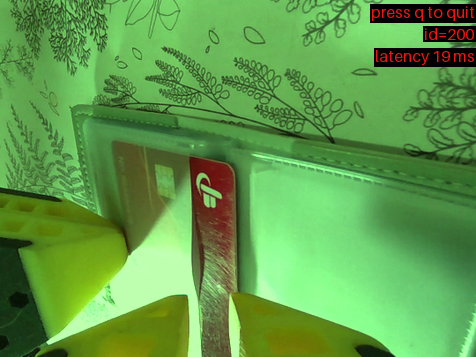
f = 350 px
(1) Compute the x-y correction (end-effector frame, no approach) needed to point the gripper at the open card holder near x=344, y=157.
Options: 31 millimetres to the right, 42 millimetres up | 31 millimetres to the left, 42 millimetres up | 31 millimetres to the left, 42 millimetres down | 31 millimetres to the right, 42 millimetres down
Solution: 31 millimetres to the right, 42 millimetres up
